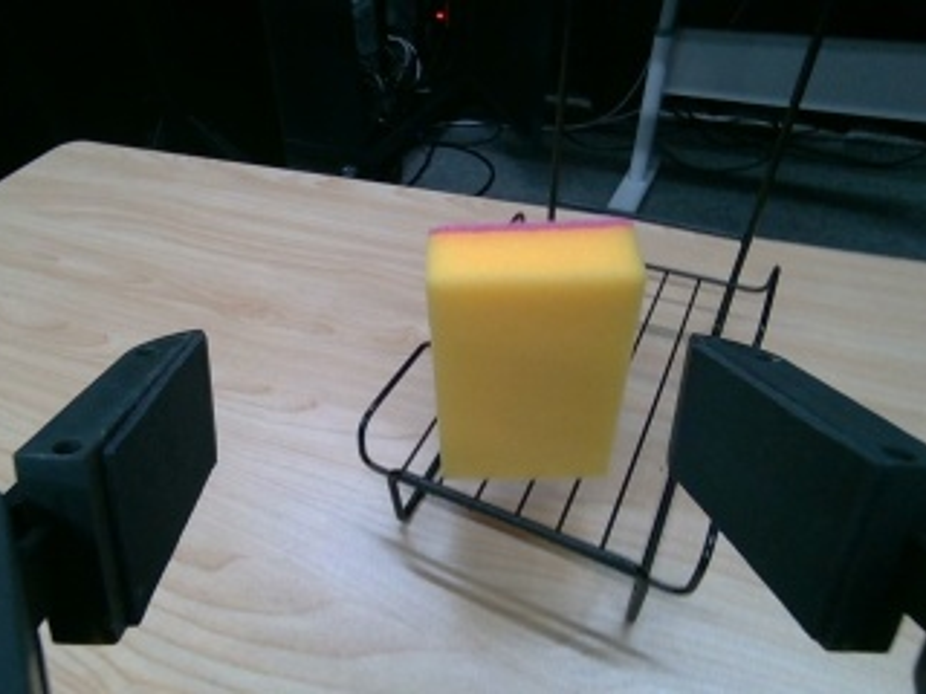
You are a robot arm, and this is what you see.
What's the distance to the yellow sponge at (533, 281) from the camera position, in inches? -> The depth is 7.8 inches.
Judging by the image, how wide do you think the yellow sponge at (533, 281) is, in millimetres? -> Around 66 millimetres across.
